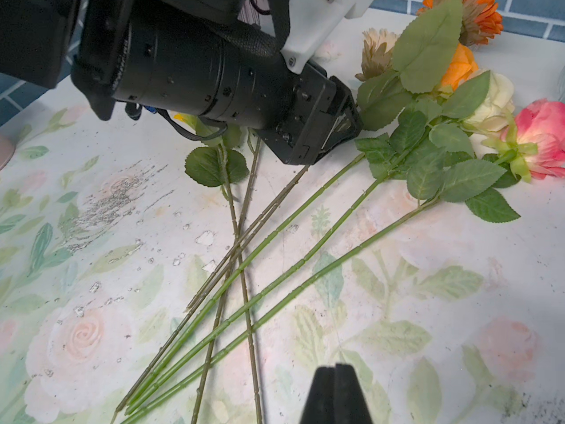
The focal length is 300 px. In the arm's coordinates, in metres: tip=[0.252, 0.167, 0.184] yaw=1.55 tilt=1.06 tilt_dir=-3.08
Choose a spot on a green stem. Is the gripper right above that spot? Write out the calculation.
Green stem: pixel (369, 242)
Going straight down, the gripper lands at: (361, 405)
Offset right in the image ≈ 0.015 m
Offset up in the image ≈ 0.130 m
Image right, in the arm's axes = (cos(yaw), sin(yaw)) = (cos(1.55), sin(1.55)) = (0.021, 1.000)
Image up, in the arm's axes = (-sin(yaw), cos(yaw)) = (-1.000, 0.021)
Move = offset right × image right + offset up × image up = 0.015 × (0.021, 1.000) + 0.130 × (-1.000, 0.021) = (-0.130, 0.018) m
Goal = tip + move = (0.252, 0.167) + (-0.130, 0.018) = (0.122, 0.185) m
Length of the move = √((-0.130)² + 0.018²) = 0.131 m
Lined up (within 0.02 m)? 0.131 ≥ 0.02, so no
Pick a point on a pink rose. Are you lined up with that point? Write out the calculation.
Pink rose: pixel (508, 342)
Going straight down, the gripper lands at: (361, 405)
Offset right in the image ≈ 0.122 m
Offset up in the image ≈ 0.042 m
Image right, in the arm's axes = (cos(yaw), sin(yaw)) = (cos(1.55), sin(1.55)) = (0.021, 1.000)
Image up, in the arm's axes = (-sin(yaw), cos(yaw)) = (-1.000, 0.021)
Move = offset right × image right + offset up × image up = 0.122 × (0.021, 1.000) + 0.042 × (-1.000, 0.021) = (-0.039, 0.123) m
Goal = tip + move = (0.252, 0.167) + (-0.039, 0.123) = (0.213, 0.290) m
Length of the move = √((-0.039)² + 0.123²) = 0.129 m
Lined up (within 0.02 m)? 0.129 ≥ 0.02, so no
